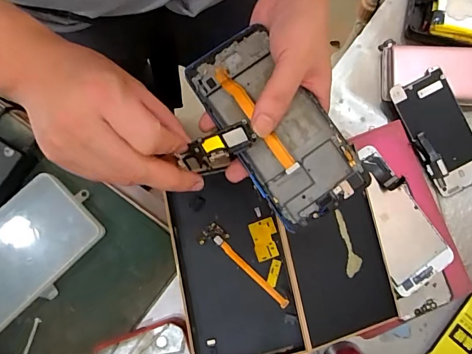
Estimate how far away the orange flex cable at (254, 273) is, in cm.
38.1
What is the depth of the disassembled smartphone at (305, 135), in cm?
29.6
